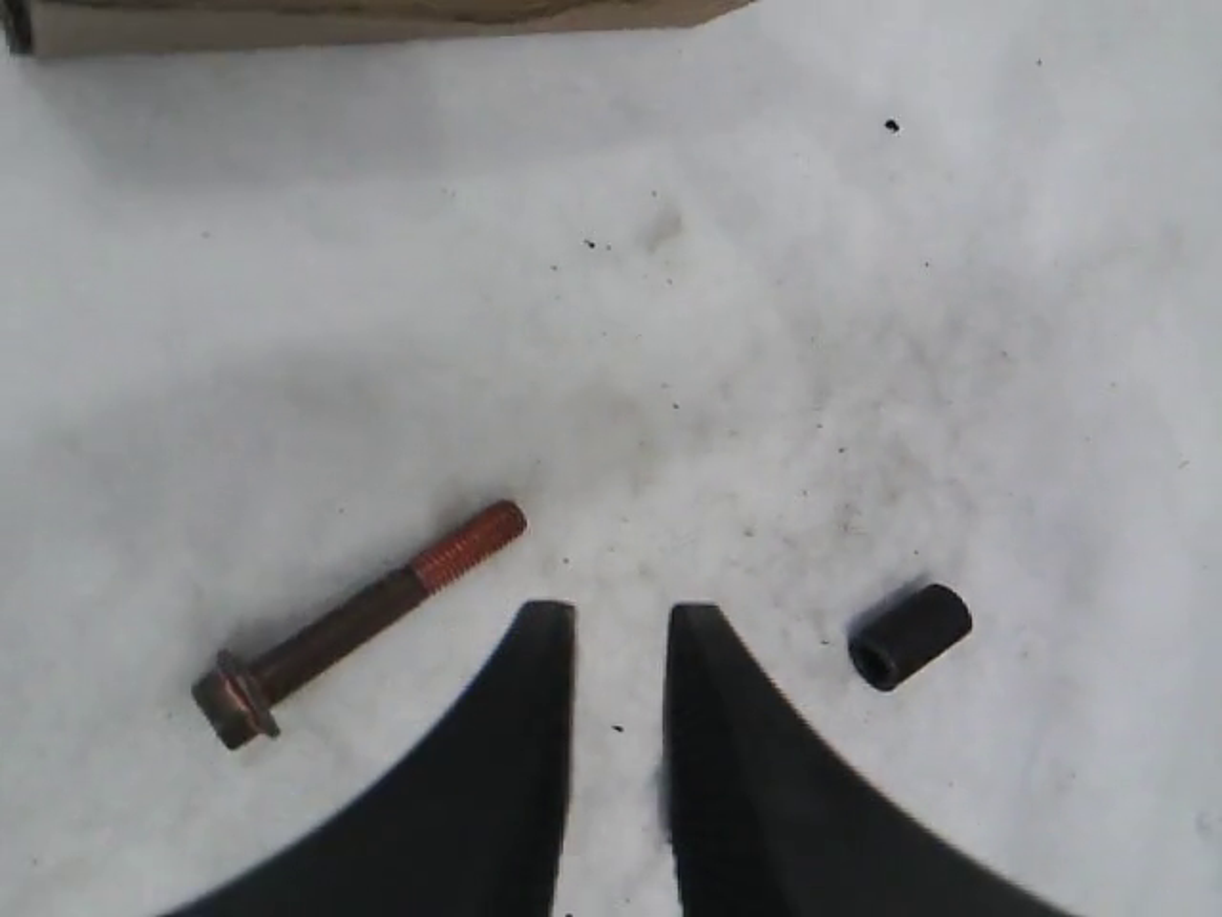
The black sleeve at pixel [909, 633] is approximately 2 cm in width.
Along the camera's viewing axis, the black sleeve at pixel [909, 633] is 27 cm out.
The loose rust-coloured bolt at pixel [363, 621] has a depth from the camera of 19 cm.
End to end, the black sleeve at pixel [909, 633] spans about 4 cm.
The straight-line distance between the loose rust-coloured bolt at pixel [363, 621] and the black sleeve at pixel [909, 633] is 16 cm.
